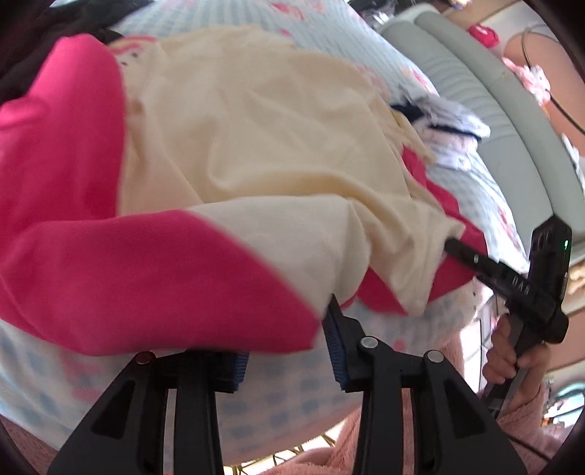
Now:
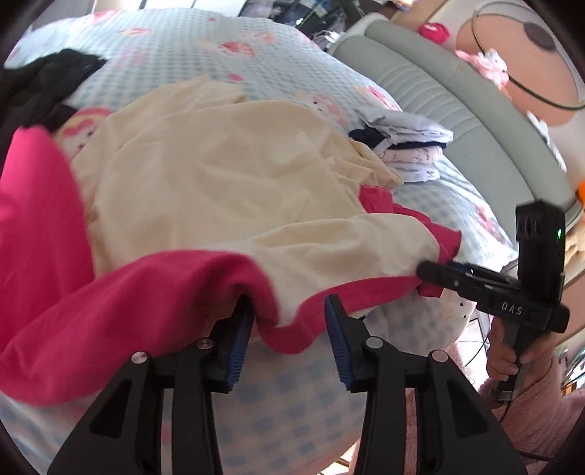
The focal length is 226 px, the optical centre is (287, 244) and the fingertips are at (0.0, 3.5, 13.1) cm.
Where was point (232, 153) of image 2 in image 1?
[282, 90]
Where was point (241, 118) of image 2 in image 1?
[293, 61]
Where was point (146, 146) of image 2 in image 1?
[196, 69]
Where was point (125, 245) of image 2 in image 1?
[164, 146]
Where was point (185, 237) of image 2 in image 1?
[229, 150]
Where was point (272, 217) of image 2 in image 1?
[316, 154]
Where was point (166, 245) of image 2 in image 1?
[207, 154]
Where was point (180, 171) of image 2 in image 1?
[229, 94]
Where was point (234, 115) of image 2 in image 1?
[286, 57]
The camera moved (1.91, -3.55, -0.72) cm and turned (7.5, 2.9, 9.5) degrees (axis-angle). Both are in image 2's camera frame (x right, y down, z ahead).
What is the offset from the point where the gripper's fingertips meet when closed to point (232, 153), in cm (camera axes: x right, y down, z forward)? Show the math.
Same point in image 1: (282, 90)
Lens distortion: too large to triangulate
Depth by eye ≈ 23.0 cm
Right of the camera ≈ -6.1 cm
Down from the camera ≈ -10.1 cm
Offset = (right, down, depth) - fingertips = (-6.1, -10.1, 23.0) - (0.0, 3.5, 13.1) = (-6.1, -13.6, 9.9) cm
Between the fingers? no
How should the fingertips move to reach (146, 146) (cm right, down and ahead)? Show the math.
Same point in image 1: (196, 69)
Lens distortion: too large to triangulate
Depth by eye ≈ 15.8 cm
Right of the camera ≈ -12.6 cm
Down from the camera ≈ -8.7 cm
Offset = (right, down, depth) - fingertips = (-12.6, -8.7, 15.8) - (0.0, 3.5, 13.1) = (-12.6, -12.2, 2.7) cm
Between the fingers? no
